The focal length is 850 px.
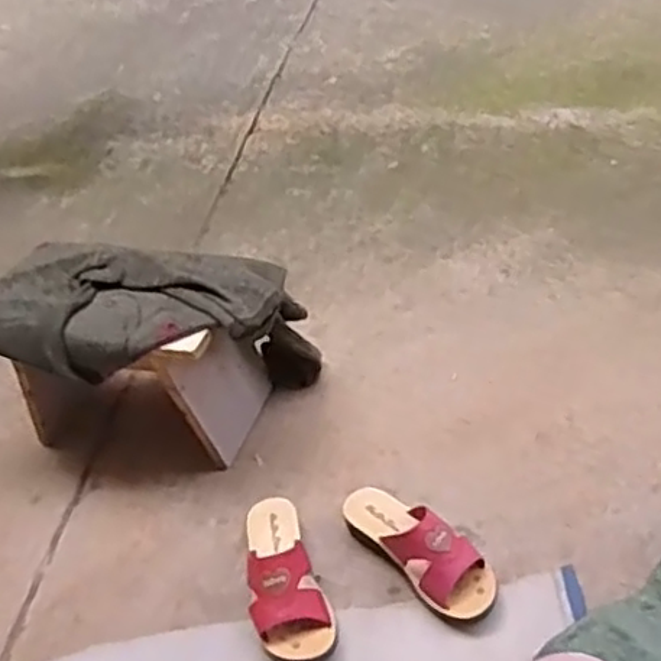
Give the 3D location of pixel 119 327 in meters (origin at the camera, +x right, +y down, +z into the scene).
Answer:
(-0.259, -0.003, 1.087)

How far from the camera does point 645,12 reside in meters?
2.227

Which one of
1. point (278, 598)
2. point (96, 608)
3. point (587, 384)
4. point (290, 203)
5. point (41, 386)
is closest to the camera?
point (278, 598)

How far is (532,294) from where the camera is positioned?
4.551 feet

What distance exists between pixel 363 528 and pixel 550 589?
23.8cm

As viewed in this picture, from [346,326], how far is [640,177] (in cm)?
69.8

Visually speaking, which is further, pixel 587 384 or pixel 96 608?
pixel 587 384

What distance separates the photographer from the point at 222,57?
233.7 centimetres

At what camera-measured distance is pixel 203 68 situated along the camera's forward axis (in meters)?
2.288

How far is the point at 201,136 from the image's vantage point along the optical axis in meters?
2.012

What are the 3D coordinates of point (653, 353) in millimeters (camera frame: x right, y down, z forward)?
(480, 34, 1236)

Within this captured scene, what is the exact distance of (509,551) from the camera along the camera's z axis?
1027 mm

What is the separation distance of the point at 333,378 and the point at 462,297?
0.268 m

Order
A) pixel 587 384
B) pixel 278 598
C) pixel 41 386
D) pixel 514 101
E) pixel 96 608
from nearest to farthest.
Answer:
pixel 278 598, pixel 96 608, pixel 587 384, pixel 41 386, pixel 514 101

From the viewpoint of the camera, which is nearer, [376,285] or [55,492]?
[55,492]

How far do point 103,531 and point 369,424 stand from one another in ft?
1.268

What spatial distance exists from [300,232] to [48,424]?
58.6 centimetres

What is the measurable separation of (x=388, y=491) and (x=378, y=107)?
3.736 ft

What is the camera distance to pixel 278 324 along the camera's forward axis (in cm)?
124.0

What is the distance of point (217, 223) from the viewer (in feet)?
5.624

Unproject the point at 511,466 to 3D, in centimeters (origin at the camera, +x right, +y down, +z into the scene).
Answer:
(24.3, 18.3, 112.7)

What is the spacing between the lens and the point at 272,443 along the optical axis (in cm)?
122.2

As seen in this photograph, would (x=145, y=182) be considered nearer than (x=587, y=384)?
No
